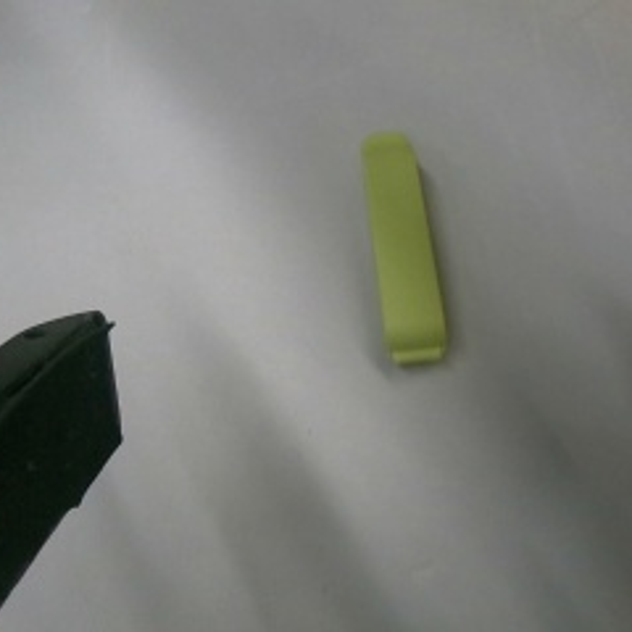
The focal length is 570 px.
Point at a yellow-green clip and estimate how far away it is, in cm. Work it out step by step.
Position in the image: (401, 254)
Edges: (374, 251), (431, 244)
Span in the image = sqrt((431 - 374)^2 + (251 - 244)^2) = 57 px
True span ≈ 1.3 cm
Depth = focal length * true span / span in the image = 570 * 1.3 / 57 = 13.0 cm
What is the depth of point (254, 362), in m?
0.133
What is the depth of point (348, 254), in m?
0.144
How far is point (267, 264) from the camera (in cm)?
14.5
